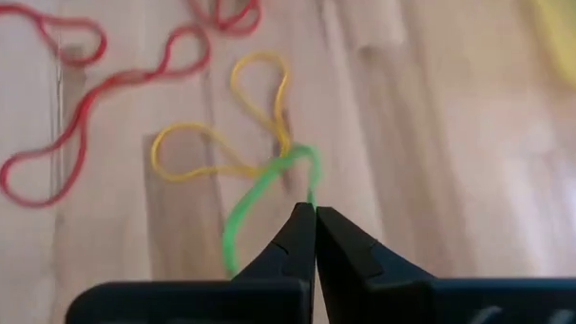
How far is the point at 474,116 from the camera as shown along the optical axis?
0.643ft

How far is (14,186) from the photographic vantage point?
169 mm

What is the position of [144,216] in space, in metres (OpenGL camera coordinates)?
(-0.079, -0.030, -0.170)

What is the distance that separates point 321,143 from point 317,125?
12 mm

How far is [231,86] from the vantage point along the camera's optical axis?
19.0 centimetres

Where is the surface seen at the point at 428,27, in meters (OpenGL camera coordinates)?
(0.096, 0.092, -0.208)

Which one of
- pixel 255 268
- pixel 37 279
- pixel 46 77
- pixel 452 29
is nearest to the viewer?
pixel 255 268

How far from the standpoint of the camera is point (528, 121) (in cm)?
19.8

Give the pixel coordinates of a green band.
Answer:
[259, 203]

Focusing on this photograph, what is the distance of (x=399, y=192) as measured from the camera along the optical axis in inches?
7.15

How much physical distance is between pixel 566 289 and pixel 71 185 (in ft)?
0.670

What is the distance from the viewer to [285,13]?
20.3 centimetres

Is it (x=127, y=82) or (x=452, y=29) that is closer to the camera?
(x=127, y=82)

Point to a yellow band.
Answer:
(211, 133)

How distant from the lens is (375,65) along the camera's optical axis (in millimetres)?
200

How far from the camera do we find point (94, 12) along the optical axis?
0.194 meters

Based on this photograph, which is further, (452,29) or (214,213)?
(452,29)

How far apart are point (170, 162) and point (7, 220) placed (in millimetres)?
90

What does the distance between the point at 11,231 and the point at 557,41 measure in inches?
14.23
